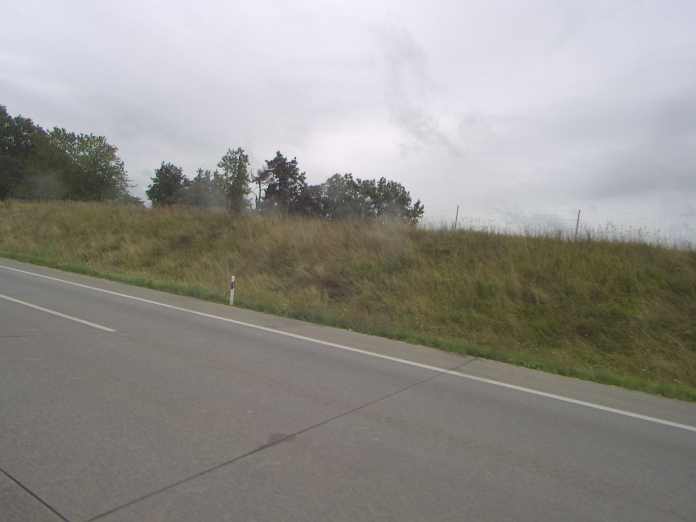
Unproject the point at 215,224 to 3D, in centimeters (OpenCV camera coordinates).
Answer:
(-859, -229, 2742)

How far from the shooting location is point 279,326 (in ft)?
38.0

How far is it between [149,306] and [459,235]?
1400cm

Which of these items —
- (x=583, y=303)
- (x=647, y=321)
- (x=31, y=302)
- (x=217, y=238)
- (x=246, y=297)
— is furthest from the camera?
(x=217, y=238)

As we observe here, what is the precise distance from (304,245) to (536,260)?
11069 millimetres

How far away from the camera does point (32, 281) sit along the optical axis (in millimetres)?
13914

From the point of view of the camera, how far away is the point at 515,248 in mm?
18627

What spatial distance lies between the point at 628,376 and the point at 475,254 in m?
8.15

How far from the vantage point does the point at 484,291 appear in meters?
16.8

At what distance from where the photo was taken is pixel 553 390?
323 inches

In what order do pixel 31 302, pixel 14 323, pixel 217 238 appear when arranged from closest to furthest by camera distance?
pixel 14 323, pixel 31 302, pixel 217 238

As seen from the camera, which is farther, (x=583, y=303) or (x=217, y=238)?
(x=217, y=238)

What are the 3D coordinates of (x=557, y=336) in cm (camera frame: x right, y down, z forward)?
(675, 238, 1424)

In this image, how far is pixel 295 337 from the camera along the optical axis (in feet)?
32.9

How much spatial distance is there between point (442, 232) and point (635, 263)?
7406mm

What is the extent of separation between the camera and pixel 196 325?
9.62 m

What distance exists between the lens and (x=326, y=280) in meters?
19.5

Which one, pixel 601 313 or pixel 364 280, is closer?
pixel 601 313

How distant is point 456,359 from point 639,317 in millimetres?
7837

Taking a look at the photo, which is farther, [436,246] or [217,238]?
[217,238]

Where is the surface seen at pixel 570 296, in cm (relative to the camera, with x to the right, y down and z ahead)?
(792, 124, 1578)

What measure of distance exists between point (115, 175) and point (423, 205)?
52026mm

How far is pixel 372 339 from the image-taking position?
11743mm
